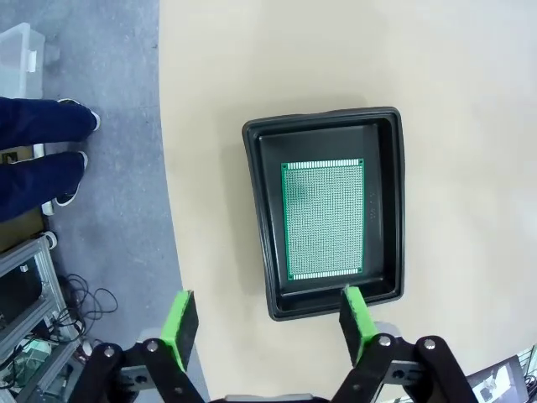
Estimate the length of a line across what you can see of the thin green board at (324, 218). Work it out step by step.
True span ≈ 7.9 cm
Opposite edges: (284, 221), (363, 217)
Span in pixels = √((363 - 284)² + (221 - 217)²) = 79 px
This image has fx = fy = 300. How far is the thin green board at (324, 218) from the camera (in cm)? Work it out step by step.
Depth = focal length · true span / span in pixels = 300 · 7.9 / 79 = 30.0 cm
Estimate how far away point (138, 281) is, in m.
1.245
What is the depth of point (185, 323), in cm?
11.7
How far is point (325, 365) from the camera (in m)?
0.340
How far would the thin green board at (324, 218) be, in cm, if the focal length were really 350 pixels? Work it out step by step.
Depth = focal length · true span / span in pixels = 350 · 7.9 / 79 = 35.0 cm
